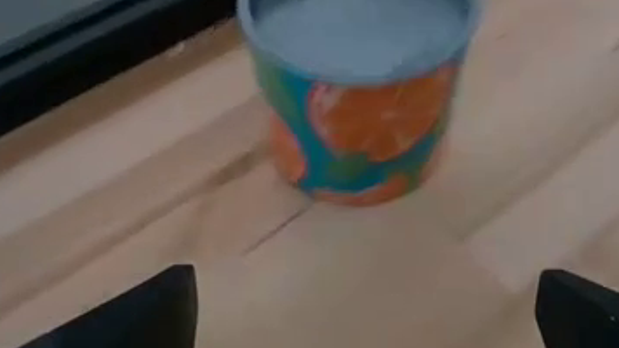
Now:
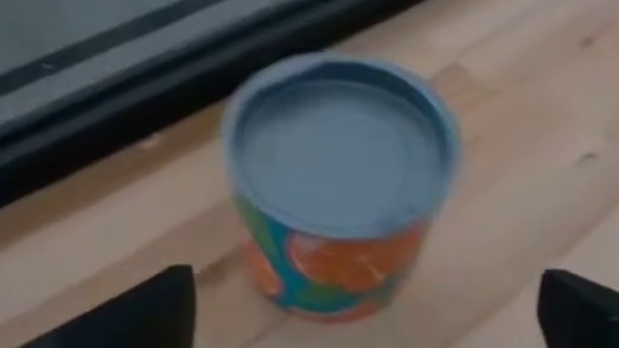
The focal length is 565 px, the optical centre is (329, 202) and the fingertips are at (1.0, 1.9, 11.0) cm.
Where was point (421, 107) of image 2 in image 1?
out of view
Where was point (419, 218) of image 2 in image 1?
[444, 62]
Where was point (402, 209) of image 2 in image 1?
[424, 54]
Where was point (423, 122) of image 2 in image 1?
out of view
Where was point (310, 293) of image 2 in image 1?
[334, 167]
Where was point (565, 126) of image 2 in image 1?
[598, 15]
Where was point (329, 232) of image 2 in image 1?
[348, 76]
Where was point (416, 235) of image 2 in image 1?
[442, 87]
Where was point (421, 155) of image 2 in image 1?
[441, 10]
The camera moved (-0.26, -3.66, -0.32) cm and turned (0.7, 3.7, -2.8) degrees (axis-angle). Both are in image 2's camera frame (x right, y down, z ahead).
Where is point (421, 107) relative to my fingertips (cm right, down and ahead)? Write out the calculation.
Match in image 1: out of view, so can't triangulate
Estimated depth ≈ 17.1 cm
Right of the camera = (x - centre x) * depth / focal length = (421 - 329) * 17.1 / 565 = 2.8 cm
Down from the camera = (y - centre y) * depth / focal length = (107 - 202) * 17.1 / 565 = -2.9 cm
Offset = (right, down, depth) - fingertips = (2.8, -2.9, 17.1) - (1.0, 1.9, 11.0) = (1.8, -4.8, 6.1) cm
If I closed now, would that point be between the fingertips? no
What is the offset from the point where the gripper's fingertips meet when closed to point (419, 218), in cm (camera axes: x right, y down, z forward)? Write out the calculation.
Match in image 1: (444, 62)
Lens distortion: small
With the camera's turn undone = (444, 62) rotated by (-0.7, -3.7, 2.8) degrees = (413, 76)
Shift in y = 76 - 218 = -142 px
Pixels from centre = 76 - 202 = -126 px
Depth = (focal length * move down - pixels from centre * move ahead) / shift = (565 * (-3.66) - (-126) * (-0.32)) / (-142) = (-2067.9 - 40.32) / (-142) = -2108.22 / (-142) = 14.8 cm
Right of the camera = (x - centre x) * depth / focal length = (419 - 329) * 14.8 / 565 = 2.4 cm
Down from the camera = (y - centre y) * depth / focal length = (218 - 202) * 14.8 / 565 = 0.4 cm
Offset = (right, down, depth) - fingertips = (2.4, 0.4, 14.8) - (1.0, 1.9, 11.0) = (1.4, -1.5, 3.8) cm
If I closed now, would that point be between the fingertips? no
